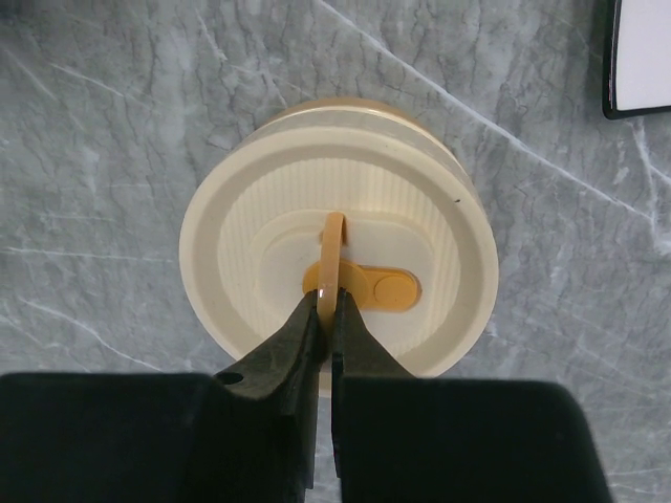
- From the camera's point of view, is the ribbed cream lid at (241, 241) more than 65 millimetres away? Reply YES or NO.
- YES.
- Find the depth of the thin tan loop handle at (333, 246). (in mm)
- Depth: 131 millimetres.
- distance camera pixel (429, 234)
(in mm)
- Around 137 millimetres.
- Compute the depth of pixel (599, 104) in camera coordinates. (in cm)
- 18.4 centimetres, roughly.
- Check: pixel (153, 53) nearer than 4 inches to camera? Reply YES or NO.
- NO.
